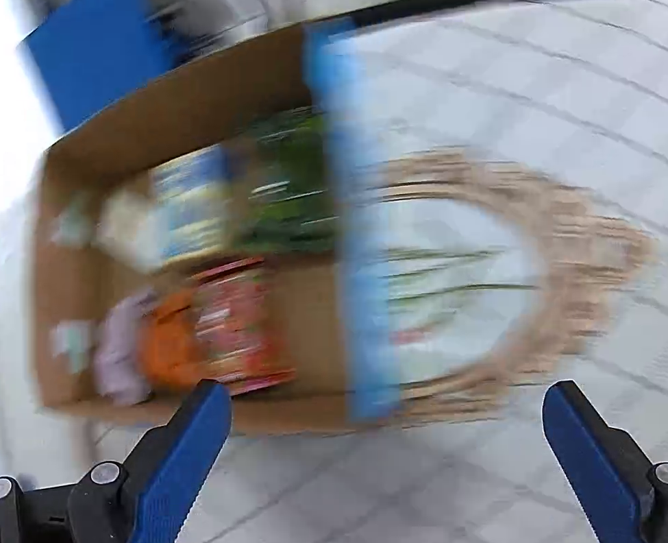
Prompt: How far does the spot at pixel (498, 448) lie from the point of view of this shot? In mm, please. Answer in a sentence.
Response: Measured from the camera, the spot at pixel (498, 448) is 270 mm away.

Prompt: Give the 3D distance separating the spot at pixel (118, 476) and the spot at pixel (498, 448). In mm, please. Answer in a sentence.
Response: The segment joining the spot at pixel (118, 476) and the spot at pixel (498, 448) has a length of 270 mm.

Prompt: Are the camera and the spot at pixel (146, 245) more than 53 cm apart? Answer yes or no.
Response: no

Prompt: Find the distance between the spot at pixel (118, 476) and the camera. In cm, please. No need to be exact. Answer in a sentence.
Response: The spot at pixel (118, 476) appears at a camera distance of 7 cm.

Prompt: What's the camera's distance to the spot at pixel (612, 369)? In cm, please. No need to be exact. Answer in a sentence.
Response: The z-distance from the camera to the spot at pixel (612, 369) is 25 cm.

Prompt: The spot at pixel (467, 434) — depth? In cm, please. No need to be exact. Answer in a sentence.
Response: Relative to the camera, the spot at pixel (467, 434) sits at a depth of 28 cm.

